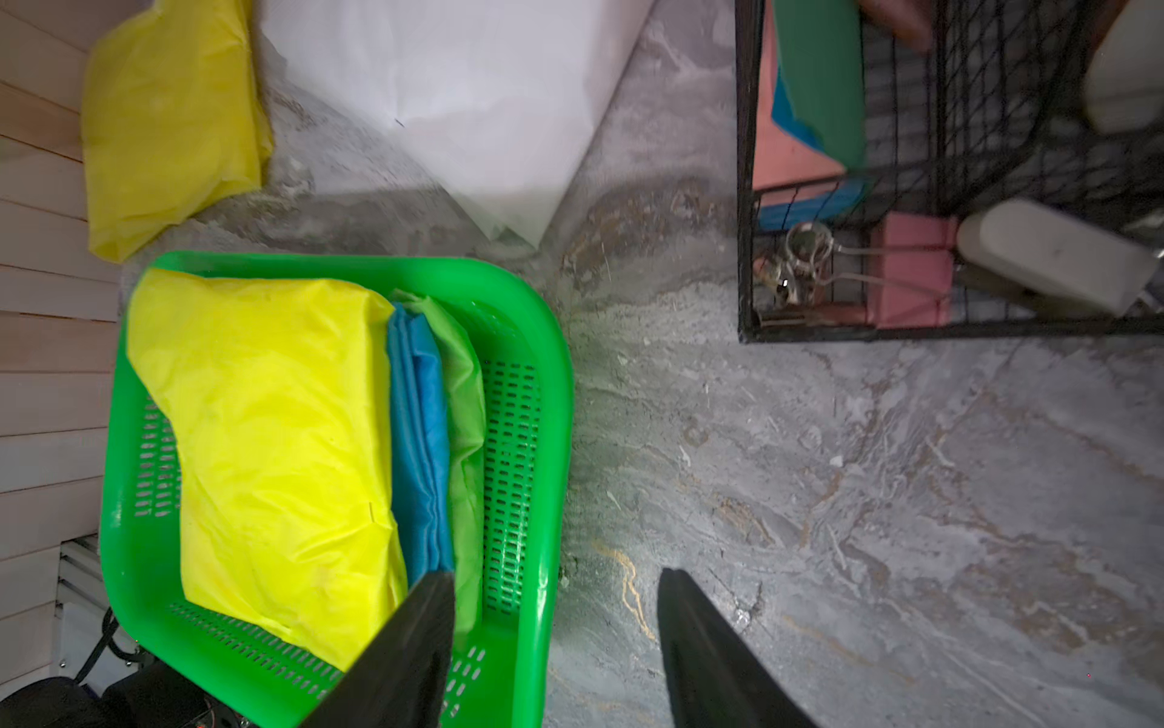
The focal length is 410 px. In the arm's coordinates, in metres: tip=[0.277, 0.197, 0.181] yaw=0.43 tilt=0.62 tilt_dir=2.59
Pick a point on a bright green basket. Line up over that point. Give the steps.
Bright green basket: pixel (268, 678)
Where the gripper would land: (670, 457)
Error right in the image ≈ -0.248 m
Error up in the image ≈ -0.139 m
Image right, in the arm's axes = (cos(yaw), sin(yaw)) = (cos(0.43), sin(0.43)) = (0.909, 0.417)
Image up, in the arm's axes = (-sin(yaw), cos(yaw)) = (-0.417, 0.909)
Move = error right × image right + error up × image up = -0.248 × (0.909, 0.417) + (-0.139) × (-0.417, 0.909) = (-0.167, -0.230) m
New position = tip + move = (0.277, 0.197) + (-0.167, -0.230) = (0.110, -0.033) m
Distance to move = √((-0.167)² + (-0.230)²) = 0.284 m
Lined up before the move (within 0.02 m)? 0.284 ≥ 0.02, so no
